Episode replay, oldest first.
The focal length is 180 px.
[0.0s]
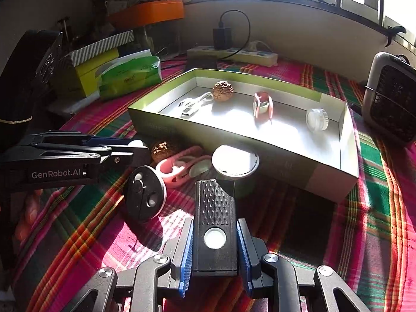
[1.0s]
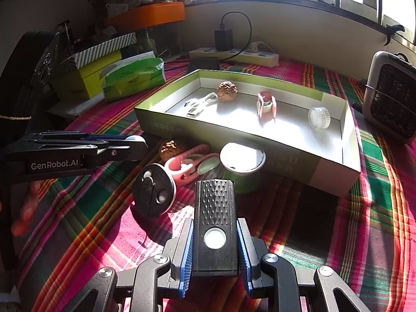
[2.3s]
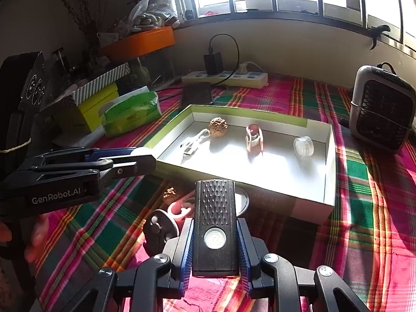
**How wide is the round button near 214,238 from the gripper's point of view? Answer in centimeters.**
It measures about 1.3 cm.

